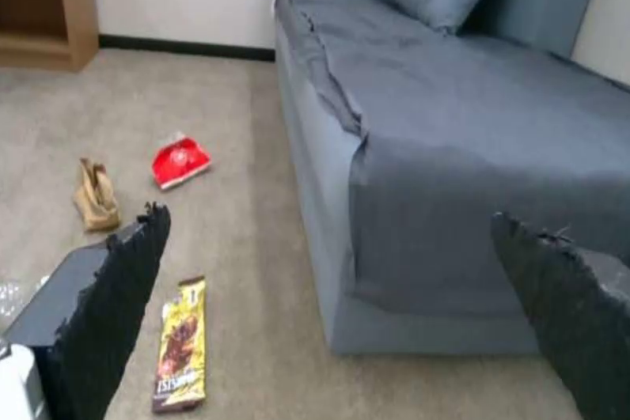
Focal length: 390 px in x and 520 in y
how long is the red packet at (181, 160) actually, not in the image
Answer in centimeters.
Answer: approximately 14.4cm
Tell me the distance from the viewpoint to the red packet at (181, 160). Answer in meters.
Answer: approximately 1.021m
